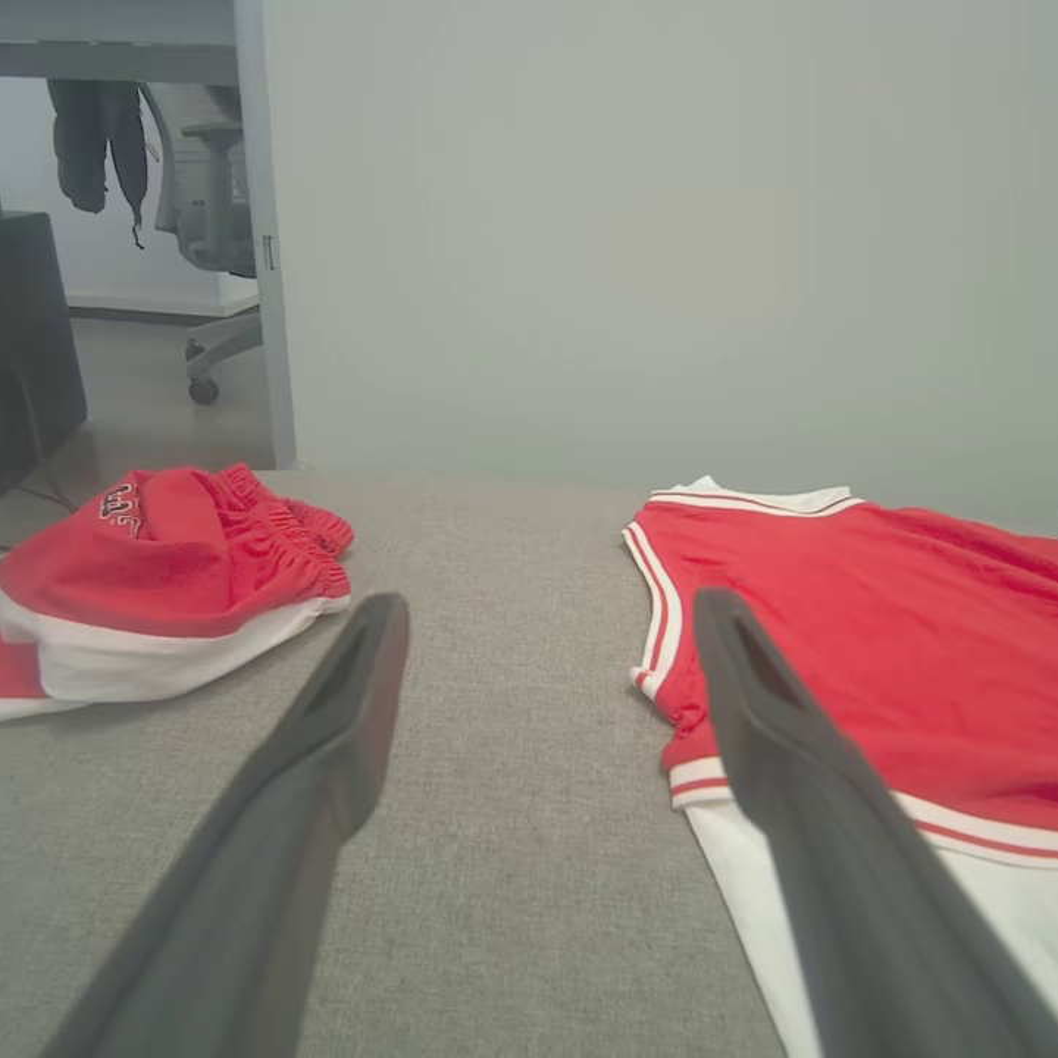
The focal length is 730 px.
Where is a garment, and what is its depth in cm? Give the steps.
Position in the image: (187, 570)
Opposite edges: (54, 526), (151, 700)
Span in the image = sqrt((151 - 54)^2 + (700 - 526)^2) = 199 px
Actual span ≈ 8.4 cm
Distance from the camera = focal length * actual span / span in the image = 730 * 8.4 / 199 = 30.8 cm
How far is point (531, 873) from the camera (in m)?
0.250
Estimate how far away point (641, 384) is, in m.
0.846
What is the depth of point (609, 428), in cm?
87.3
